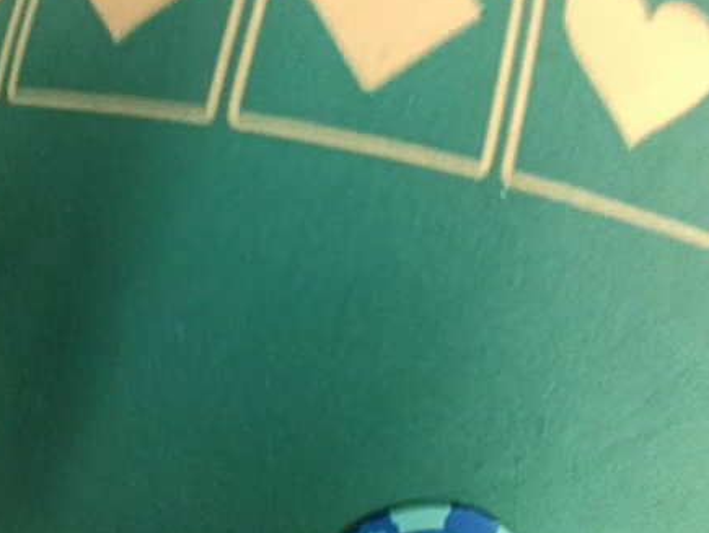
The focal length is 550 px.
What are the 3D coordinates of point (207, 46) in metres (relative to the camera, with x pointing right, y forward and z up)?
(-0.024, 0.085, 0.037)

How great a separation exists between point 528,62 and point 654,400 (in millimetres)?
63

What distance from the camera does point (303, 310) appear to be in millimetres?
88

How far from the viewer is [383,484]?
0.296ft

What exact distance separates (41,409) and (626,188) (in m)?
0.11

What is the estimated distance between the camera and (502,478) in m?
0.09

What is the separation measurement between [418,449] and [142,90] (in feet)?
0.25

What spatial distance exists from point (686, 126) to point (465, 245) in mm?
47

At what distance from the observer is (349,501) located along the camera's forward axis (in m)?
0.09

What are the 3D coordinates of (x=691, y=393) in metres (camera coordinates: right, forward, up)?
(0.063, 0.087, -0.022)

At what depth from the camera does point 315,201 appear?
87mm

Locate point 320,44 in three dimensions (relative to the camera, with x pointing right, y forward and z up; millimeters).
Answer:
(-6, 85, 36)

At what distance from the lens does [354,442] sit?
0.09 meters

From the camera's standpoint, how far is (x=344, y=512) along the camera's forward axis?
91mm

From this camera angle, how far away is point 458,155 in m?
0.09

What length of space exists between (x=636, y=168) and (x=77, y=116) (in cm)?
9.7

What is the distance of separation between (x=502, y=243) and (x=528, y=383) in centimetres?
2.4

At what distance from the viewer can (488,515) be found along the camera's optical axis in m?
0.09
